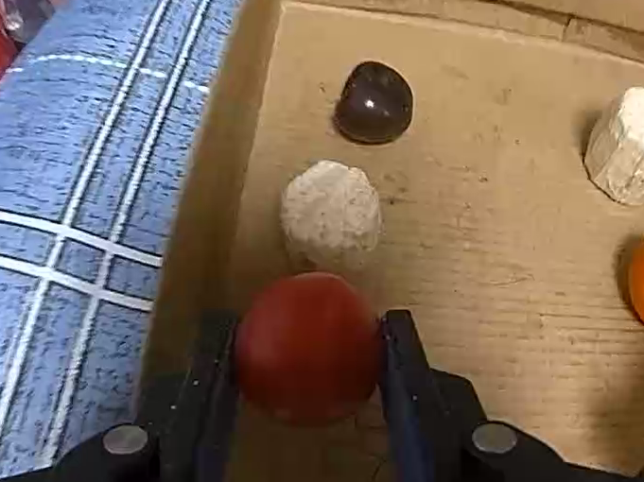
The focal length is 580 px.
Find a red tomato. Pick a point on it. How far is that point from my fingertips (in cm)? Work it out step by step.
Where the fingertips would meet: pixel (309, 328), depth ≈ 13.1 cm
Red tomato: pixel (310, 339), depth ≈ 10.3 cm
Ahead = object depth - fingertip depth = 10.3 - 13.1 = -2.8 cm
Right of the fingertips ≈ 0.0 cm
Down from the fingertips ≈ -0.5 cm
Straight-line distance = sqrt(ahead^2 + right^2 + down^2) = sqrt((-2.8)^2 + 0.0^2 + (-0.5)^2) = 2.8 cm
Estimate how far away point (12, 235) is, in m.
0.159
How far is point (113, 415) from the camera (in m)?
0.137
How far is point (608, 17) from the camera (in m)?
0.223
